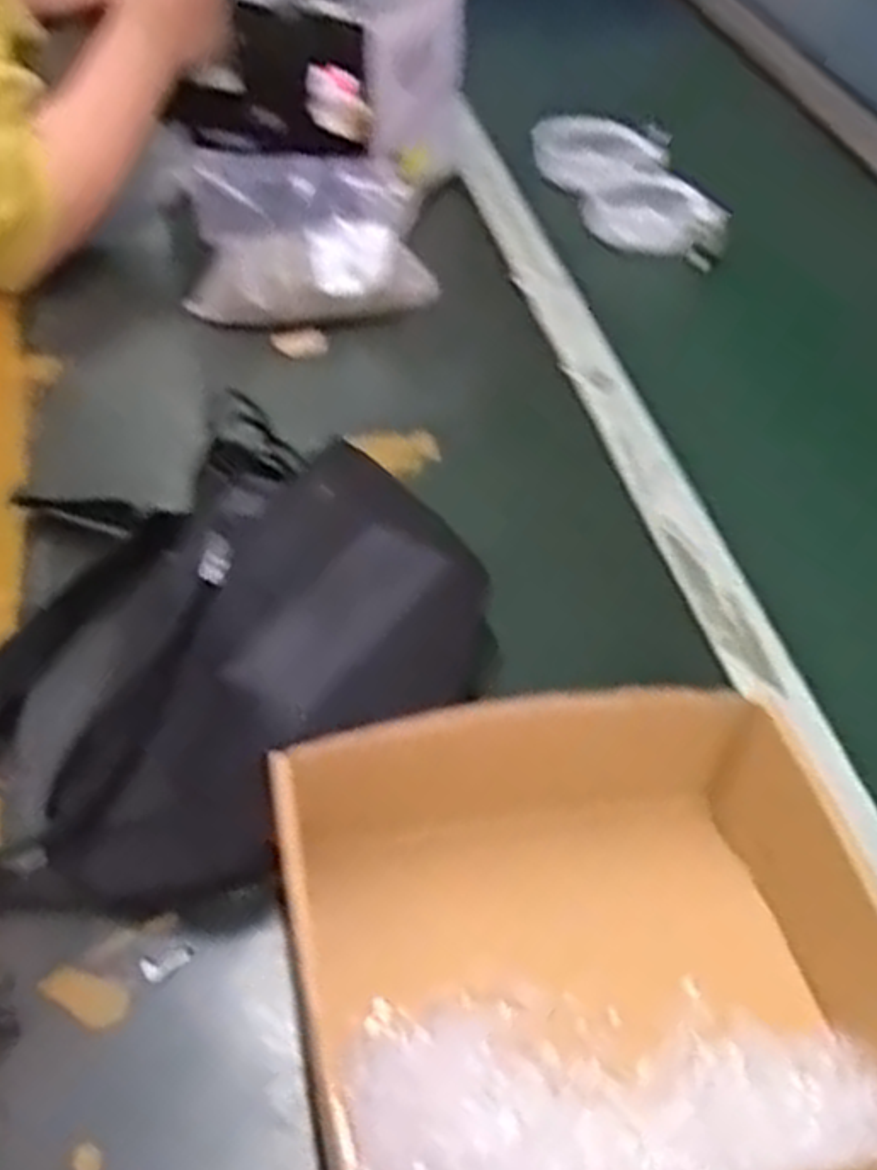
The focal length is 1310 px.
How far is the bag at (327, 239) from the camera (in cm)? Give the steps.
Opposite edges: (189, 289), (438, 287)
Physical span ≈ 17.2 cm
Apparent span = √((438 − 189)² + (289 − 287)²) = 249 px
Distance = focal length × physical span ÷ apparent span = 1310 × 17.2 ÷ 249 = 90.5 cm
